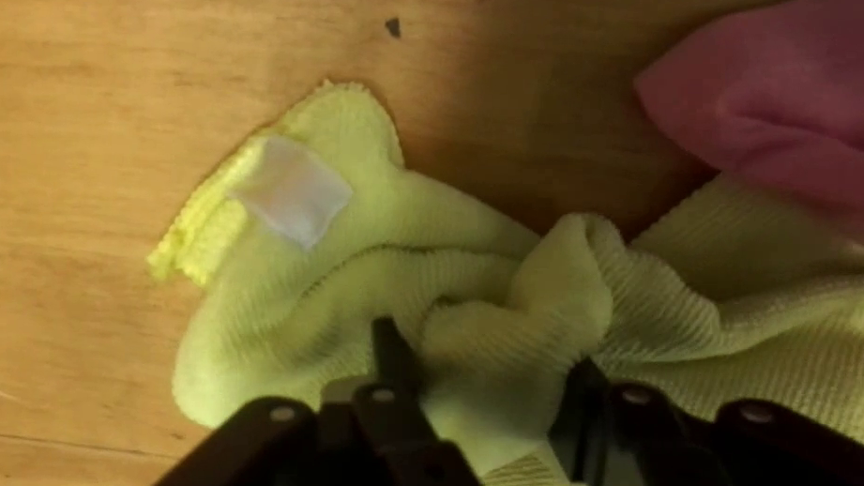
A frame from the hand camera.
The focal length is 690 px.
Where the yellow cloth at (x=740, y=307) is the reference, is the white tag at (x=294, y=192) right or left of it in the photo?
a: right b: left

b: left

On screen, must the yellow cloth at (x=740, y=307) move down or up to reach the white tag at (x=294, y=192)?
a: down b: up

b: up

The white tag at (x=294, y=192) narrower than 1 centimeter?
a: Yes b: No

b: No

